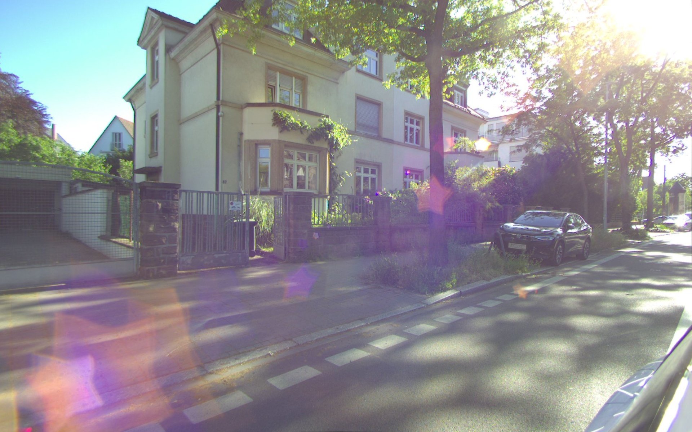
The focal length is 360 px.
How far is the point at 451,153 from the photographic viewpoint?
908 inches

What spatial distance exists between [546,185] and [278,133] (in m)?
21.6

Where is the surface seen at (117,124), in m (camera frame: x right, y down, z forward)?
(-33.26, -12.58, 53.12)

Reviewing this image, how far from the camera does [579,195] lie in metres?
27.0

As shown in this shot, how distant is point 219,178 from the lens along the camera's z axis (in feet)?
43.1

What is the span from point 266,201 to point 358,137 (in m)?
6.77

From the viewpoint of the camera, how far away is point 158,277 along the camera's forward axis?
695cm

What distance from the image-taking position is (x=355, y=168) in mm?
17859

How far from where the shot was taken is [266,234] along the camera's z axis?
1198 centimetres

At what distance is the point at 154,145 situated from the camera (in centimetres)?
1736

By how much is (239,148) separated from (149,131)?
6.89m

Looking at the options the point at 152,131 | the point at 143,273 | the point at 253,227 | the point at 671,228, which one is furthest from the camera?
the point at 671,228

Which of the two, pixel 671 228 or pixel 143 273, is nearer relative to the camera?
pixel 143 273

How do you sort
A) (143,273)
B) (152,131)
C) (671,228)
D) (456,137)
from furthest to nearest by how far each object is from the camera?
1. (671,228)
2. (456,137)
3. (152,131)
4. (143,273)

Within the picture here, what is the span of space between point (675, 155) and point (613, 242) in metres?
25.5

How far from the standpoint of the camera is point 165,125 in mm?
15817

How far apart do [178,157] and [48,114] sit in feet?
118

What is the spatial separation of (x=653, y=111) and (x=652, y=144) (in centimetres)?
418

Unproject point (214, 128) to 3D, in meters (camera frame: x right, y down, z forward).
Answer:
(-4.82, -3.04, 13.55)

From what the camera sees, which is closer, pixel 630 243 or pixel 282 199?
pixel 282 199

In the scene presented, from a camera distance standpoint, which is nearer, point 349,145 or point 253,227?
point 253,227

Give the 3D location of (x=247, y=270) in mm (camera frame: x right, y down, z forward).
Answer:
(-2040, 1236, 7804)

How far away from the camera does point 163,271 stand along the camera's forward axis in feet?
23.1
